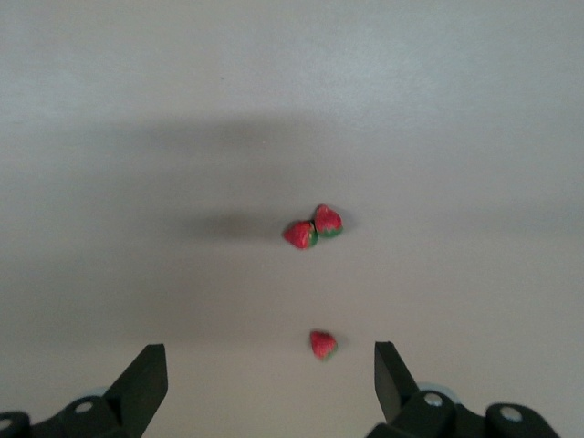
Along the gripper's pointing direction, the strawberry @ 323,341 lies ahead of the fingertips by 267 mm.
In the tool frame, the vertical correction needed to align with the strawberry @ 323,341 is 125 mm down.
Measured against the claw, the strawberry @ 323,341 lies right.
